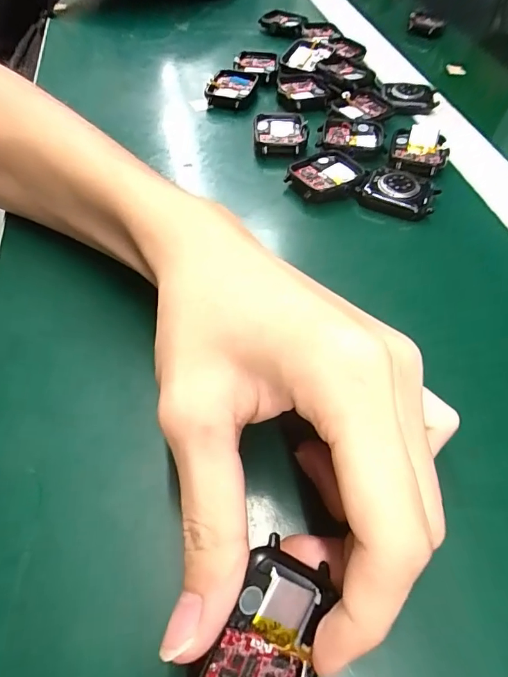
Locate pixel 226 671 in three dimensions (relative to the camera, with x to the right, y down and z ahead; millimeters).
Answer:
(-7, 91, 117)

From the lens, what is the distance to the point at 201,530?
120 mm

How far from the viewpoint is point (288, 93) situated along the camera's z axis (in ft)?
1.131

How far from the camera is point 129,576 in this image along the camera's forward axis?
14.6cm

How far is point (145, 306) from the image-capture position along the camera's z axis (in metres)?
0.200

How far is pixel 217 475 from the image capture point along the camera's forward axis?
0.125m

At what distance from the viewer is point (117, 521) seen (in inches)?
6.14

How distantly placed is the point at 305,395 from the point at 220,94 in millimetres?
315

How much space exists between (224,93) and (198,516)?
33.3 cm

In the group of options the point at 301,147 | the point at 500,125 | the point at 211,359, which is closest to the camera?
the point at 211,359

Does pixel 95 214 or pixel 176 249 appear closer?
pixel 176 249

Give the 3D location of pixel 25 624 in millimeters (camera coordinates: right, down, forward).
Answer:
(-73, 92, 138)

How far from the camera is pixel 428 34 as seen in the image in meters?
0.453

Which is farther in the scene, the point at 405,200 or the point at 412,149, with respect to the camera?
the point at 412,149

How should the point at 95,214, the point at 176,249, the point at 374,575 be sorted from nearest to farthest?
the point at 374,575 → the point at 176,249 → the point at 95,214

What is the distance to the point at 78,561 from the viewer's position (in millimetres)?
148

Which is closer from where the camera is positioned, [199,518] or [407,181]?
[199,518]

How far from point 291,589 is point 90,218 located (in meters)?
0.172

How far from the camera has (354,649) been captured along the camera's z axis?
0.114m

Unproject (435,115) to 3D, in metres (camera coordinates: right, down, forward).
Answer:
(0.144, -0.176, 0.338)

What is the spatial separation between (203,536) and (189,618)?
0.064 ft

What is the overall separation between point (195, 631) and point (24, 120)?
24.4 cm
